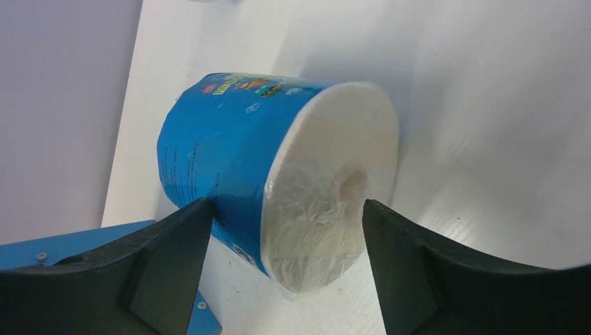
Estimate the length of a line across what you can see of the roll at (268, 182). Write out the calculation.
True span ~ 13.9 cm
Opposite edges: (160, 175), (392, 192)
Span in the image = sqrt((392 - 160)**2 + (192 - 175)**2) = 233 px
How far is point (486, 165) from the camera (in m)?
0.161
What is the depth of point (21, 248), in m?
0.320
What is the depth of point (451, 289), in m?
0.068
